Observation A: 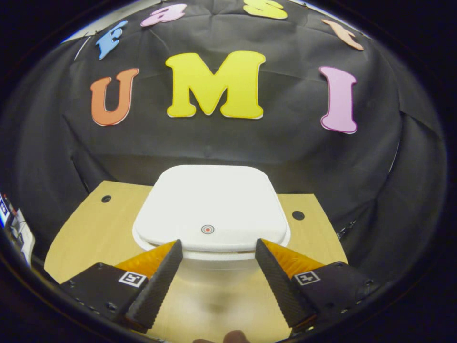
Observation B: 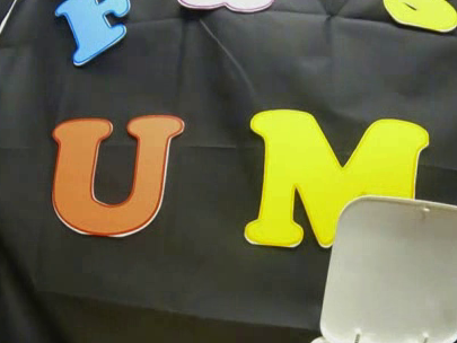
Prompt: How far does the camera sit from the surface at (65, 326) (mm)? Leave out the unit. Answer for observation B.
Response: 663

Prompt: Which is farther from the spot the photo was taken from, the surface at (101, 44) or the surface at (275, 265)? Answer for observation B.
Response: surface at (101, 44)

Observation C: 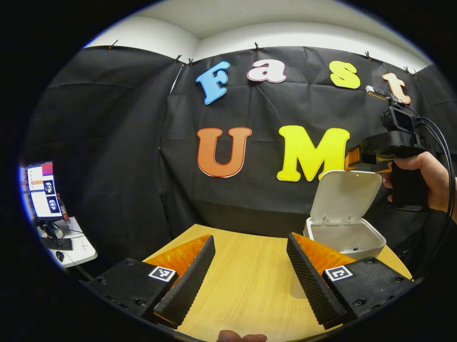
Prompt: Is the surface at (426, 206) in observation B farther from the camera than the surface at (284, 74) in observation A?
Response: no

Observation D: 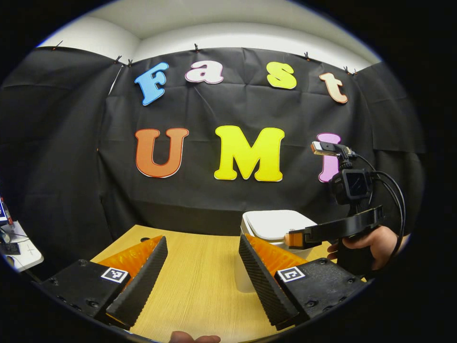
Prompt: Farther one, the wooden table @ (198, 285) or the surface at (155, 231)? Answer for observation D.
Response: surface at (155, 231)

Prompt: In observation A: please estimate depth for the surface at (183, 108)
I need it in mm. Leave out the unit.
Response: 480

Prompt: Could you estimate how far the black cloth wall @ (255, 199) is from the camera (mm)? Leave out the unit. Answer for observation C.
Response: 690

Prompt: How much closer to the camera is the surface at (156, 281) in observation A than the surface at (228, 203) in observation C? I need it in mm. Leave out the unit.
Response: 678

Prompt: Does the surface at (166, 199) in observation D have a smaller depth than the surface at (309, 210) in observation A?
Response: no

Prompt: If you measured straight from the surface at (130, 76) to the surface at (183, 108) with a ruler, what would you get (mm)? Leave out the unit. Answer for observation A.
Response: 317

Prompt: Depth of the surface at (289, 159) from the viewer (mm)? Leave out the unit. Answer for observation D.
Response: 699

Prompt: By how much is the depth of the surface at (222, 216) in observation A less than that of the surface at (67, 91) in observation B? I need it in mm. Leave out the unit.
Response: 533

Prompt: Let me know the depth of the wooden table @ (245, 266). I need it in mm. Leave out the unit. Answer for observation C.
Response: 427

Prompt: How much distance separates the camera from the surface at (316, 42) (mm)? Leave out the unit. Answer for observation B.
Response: 659

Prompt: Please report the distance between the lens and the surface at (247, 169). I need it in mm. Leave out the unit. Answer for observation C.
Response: 692

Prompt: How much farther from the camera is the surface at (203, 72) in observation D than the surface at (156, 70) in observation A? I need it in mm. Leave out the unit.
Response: 237

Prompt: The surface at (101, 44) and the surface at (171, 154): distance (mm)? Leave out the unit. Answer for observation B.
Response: 339

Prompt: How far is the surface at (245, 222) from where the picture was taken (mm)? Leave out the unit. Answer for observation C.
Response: 718

